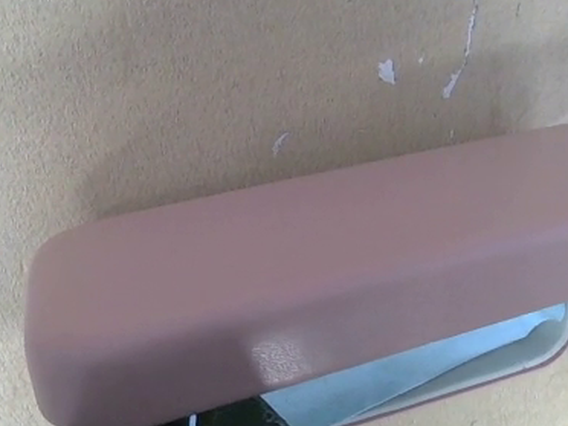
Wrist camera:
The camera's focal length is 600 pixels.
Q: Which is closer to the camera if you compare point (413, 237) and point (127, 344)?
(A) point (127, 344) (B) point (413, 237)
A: A
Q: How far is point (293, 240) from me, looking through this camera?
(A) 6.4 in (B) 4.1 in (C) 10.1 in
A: B
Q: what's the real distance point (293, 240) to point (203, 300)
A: 1.0 in
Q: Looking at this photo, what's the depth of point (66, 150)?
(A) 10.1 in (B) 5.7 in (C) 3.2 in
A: B
